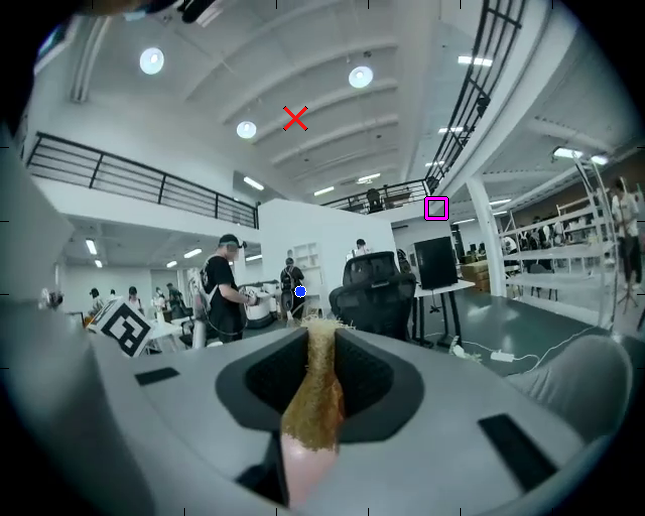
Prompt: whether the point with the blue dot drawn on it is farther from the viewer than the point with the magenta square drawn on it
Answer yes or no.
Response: no

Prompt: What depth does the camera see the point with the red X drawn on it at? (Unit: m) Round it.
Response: about 4.0m

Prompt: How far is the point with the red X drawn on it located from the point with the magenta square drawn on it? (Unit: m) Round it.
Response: about 5.4m

